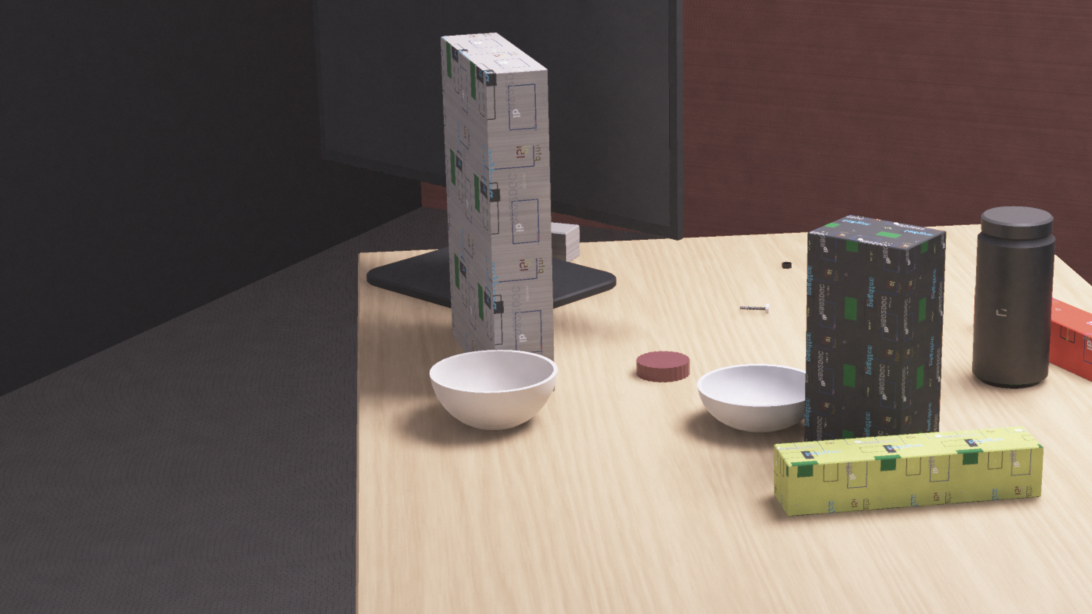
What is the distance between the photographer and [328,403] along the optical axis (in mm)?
4519

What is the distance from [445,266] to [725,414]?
0.539m

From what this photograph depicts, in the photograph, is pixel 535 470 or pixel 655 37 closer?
pixel 535 470

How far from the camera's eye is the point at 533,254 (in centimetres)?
175.1

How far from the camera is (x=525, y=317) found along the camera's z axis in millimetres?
1766

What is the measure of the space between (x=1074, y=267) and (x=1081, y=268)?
0.018 m

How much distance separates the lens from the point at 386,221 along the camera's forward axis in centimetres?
593.8

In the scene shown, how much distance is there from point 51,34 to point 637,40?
9.840ft

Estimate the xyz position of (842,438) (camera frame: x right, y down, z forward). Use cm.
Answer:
(23.4, 10.4, 163.5)

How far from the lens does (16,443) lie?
4330mm

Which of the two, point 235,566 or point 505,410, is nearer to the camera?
point 505,410

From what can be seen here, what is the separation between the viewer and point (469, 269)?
1.837m

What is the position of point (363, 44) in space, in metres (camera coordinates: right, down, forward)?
(-0.190, -0.272, 2.150)

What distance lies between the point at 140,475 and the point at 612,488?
271.0 cm

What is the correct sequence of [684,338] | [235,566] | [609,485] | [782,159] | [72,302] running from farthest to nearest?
[782,159] → [72,302] → [235,566] → [684,338] → [609,485]

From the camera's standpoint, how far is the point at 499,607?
1.391 m

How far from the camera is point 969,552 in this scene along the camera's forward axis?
1458 millimetres
